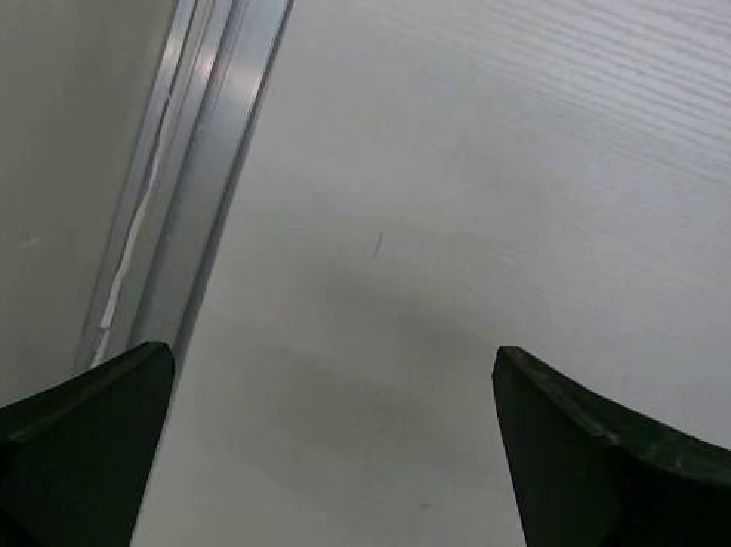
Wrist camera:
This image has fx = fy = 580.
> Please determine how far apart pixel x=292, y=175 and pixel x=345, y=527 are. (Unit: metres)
~0.195 metres
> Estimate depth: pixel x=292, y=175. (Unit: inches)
~11.6 inches
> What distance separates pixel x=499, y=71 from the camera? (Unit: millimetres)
~265 millimetres
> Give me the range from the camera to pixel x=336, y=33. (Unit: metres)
~0.280 metres
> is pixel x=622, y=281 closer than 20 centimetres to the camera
no
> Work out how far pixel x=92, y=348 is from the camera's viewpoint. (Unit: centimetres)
~37.7 centimetres
